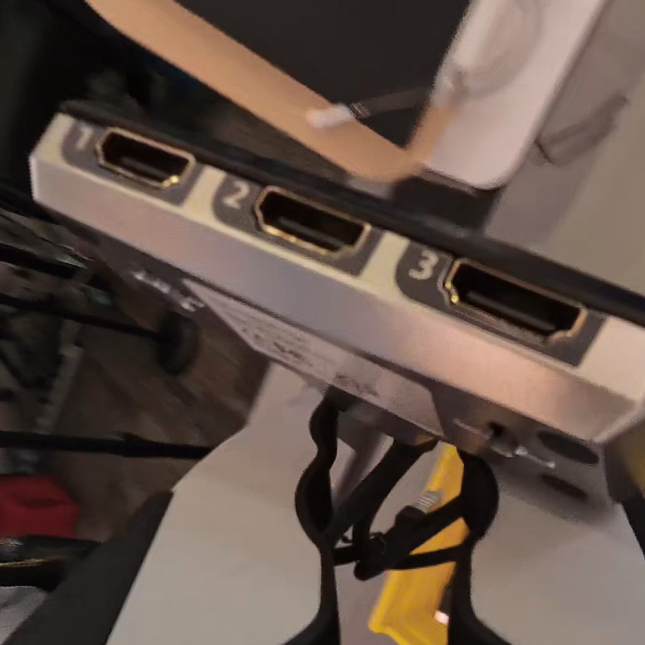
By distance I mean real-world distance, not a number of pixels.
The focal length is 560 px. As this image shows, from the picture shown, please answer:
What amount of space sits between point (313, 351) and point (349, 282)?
1.9cm

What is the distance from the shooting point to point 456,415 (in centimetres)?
7.6

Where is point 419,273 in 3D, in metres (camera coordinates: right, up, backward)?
(0.013, 0.005, -0.069)

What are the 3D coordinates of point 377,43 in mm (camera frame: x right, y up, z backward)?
(39, 158, -370)

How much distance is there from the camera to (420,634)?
352 mm

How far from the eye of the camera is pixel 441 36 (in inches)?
14.66

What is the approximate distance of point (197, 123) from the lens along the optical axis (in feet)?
7.121

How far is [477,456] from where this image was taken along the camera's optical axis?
91mm

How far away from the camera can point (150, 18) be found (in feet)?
1.185

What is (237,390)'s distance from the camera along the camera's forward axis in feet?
5.764

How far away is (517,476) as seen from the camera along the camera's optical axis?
0.273 ft

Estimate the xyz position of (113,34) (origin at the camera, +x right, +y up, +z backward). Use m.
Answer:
(-0.480, 0.662, -1.624)

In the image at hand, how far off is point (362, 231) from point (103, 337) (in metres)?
2.517

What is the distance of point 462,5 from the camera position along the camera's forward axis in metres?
0.371
